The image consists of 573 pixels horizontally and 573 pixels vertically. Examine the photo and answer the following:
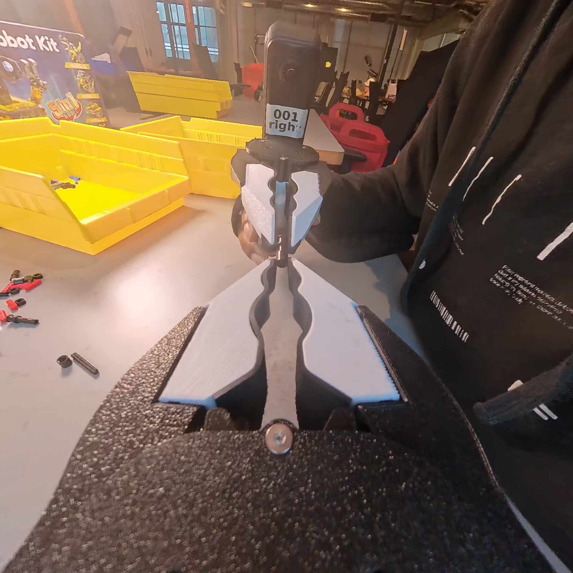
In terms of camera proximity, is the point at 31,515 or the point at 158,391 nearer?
the point at 158,391

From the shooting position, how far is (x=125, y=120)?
0.71m

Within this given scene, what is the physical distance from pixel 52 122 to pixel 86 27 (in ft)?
0.87

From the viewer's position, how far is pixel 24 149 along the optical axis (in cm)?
41.4

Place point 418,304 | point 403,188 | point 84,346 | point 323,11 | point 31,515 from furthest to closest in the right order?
1. point 323,11
2. point 403,188
3. point 418,304
4. point 84,346
5. point 31,515

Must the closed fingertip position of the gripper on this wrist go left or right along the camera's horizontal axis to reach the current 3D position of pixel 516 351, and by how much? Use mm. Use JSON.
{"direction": "right", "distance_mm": 158}

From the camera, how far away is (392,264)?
0.36 meters

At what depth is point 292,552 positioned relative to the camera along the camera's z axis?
1.50 inches

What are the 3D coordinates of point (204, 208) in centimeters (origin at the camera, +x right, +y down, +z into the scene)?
(-15.3, -14.5, 44.6)

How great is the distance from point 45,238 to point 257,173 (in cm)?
31.8

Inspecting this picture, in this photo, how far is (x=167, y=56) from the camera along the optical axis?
3.61 metres

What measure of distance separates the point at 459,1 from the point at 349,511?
22.478ft

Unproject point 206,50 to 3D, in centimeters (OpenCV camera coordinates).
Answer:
(-80.6, -238.1, 242.6)

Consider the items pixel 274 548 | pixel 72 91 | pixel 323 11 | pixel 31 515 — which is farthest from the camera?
pixel 323 11

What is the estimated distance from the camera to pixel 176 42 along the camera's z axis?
3704mm

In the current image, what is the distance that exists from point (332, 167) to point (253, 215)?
24.61 inches

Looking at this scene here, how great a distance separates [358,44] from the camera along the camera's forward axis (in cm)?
464.0

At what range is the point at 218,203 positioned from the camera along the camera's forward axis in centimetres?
46.5

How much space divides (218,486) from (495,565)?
1.82 inches

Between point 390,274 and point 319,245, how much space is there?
0.359 feet

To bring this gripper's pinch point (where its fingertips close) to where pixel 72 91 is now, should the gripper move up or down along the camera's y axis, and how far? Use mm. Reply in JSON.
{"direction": "up", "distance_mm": 375}

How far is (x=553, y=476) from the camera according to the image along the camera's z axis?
0.472 ft

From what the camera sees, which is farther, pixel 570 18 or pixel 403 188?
pixel 403 188

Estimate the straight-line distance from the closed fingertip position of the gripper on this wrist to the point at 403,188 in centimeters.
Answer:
27.2

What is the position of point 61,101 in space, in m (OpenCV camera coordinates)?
(-0.440, -0.362, 0.471)

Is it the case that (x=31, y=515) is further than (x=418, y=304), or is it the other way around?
(x=418, y=304)

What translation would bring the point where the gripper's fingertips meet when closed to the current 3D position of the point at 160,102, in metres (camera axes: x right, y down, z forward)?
(-0.429, -0.609, 0.663)
